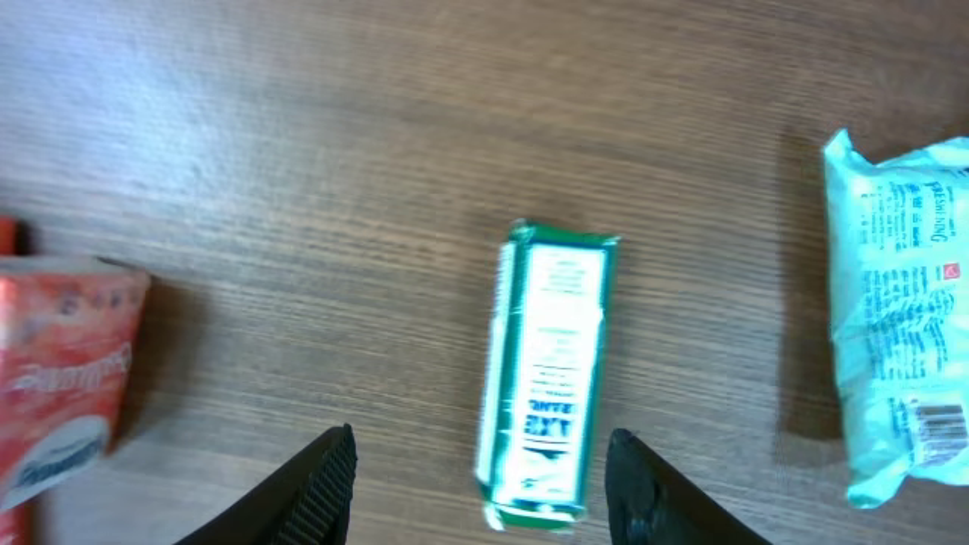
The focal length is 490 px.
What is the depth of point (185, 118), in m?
0.177
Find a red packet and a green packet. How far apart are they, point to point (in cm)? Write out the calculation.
Red packet: pixel (71, 297), depth ≈ 14.6 cm
Green packet: pixel (556, 262), depth ≈ 15.4 cm
Offset in the image plane ≈ 14.7 cm
Depth offset = 15.4 - 14.6 = 0.8 cm
Distance = √(offset in the image plane² + depth offset²) = √(14.7² + 0.8²) = 14.7 cm
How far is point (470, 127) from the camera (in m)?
0.179
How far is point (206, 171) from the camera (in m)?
0.178
